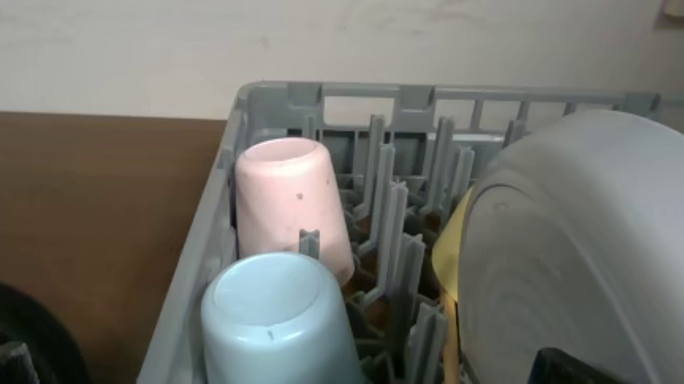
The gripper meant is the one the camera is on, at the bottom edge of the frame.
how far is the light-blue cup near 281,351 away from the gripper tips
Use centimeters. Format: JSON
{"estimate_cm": 9.6}

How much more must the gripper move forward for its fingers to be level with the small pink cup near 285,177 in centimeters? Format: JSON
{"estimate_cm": 19.4}

